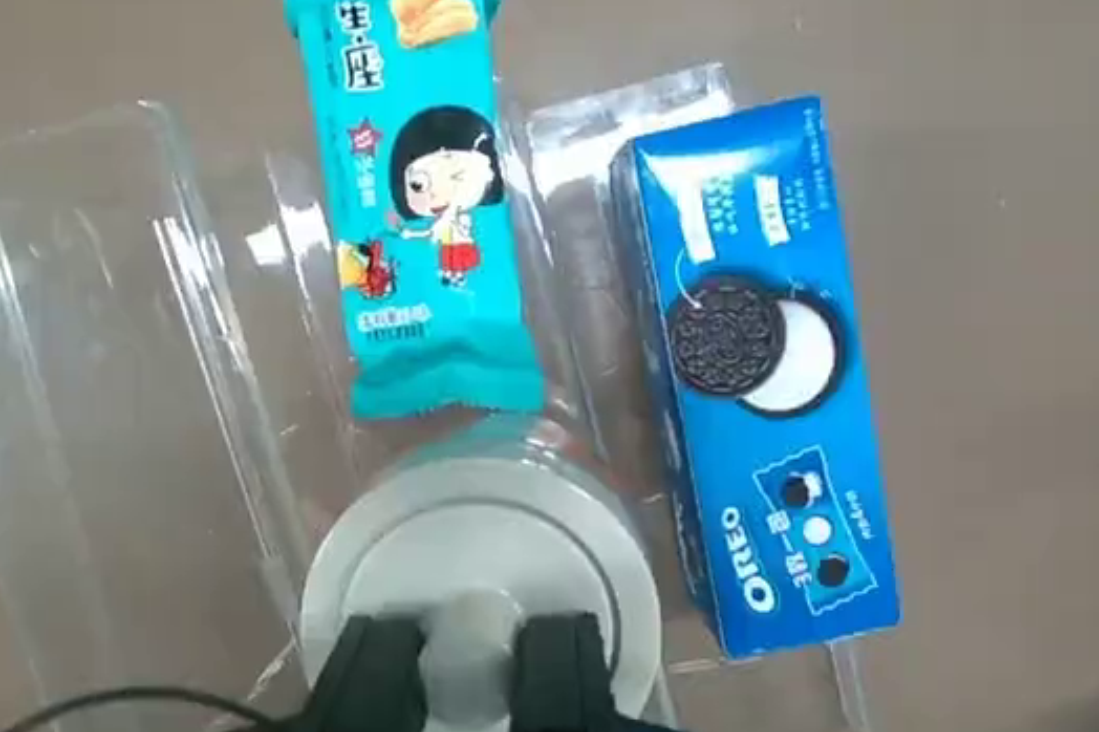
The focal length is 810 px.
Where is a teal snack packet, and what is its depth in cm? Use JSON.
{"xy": [389, 26], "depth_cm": 20.4}
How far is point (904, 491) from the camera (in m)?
0.352
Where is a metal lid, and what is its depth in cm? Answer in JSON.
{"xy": [472, 544], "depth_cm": 16.3}
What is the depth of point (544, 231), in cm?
33.0
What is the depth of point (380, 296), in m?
0.211
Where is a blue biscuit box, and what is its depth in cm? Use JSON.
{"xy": [724, 202], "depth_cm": 25.1}
